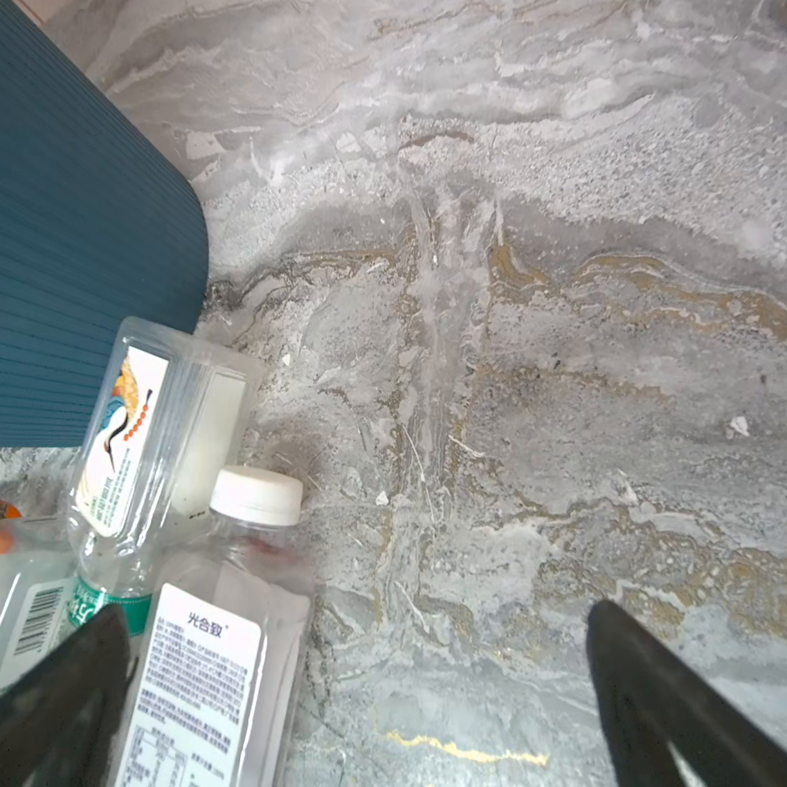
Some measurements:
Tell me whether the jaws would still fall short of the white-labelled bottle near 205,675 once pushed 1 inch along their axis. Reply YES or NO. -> YES.
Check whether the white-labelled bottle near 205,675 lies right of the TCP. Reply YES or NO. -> NO.
